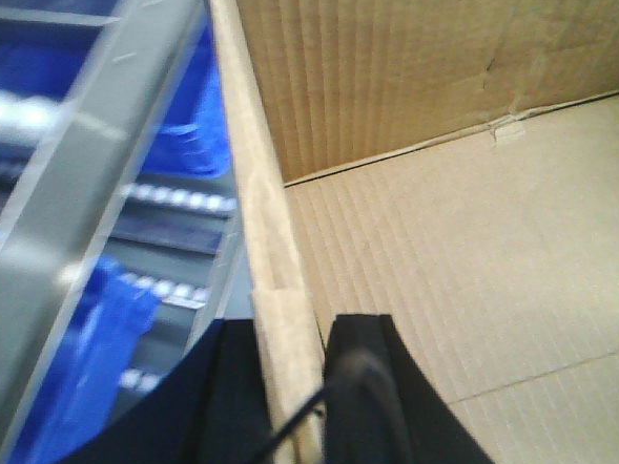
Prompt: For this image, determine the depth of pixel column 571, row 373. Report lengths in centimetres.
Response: Around 28.7 cm.

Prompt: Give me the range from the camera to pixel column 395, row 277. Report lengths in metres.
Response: Depth: 0.308 m.

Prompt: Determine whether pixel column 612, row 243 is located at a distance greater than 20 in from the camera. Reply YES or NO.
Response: NO

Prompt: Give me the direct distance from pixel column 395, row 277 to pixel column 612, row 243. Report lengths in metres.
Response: My estimate is 0.127 m.

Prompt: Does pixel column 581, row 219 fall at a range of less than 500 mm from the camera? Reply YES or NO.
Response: YES

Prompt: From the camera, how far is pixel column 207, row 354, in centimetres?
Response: Roughly 9.5 cm.

